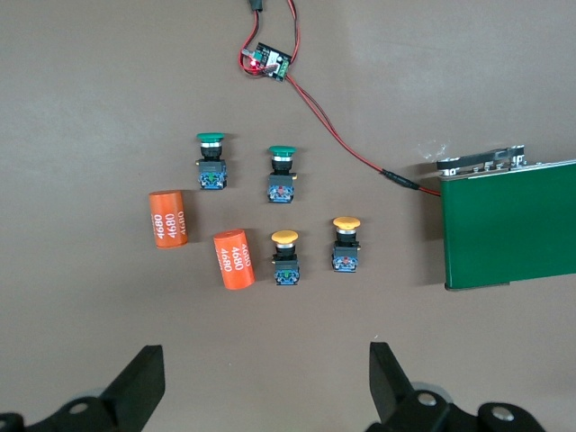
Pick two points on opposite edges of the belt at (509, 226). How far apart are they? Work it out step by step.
Physical size ≈ 17.6 cm
Opposite edges: (504, 148), (514, 281)
Size in pixels = sqrt((514 - 504)^2 + (281 - 148)^2) = 133 px
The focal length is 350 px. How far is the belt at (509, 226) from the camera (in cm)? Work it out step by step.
Depth = focal length * physical size / size in pixels = 350 * 17.6 / 133 = 46.3 cm
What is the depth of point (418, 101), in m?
0.483
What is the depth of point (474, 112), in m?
0.483
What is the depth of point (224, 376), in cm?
59.3
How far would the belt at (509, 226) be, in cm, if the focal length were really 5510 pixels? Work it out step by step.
Depth = focal length * physical size / size in pixels = 5510 * 17.6 / 133 = 729.1 cm
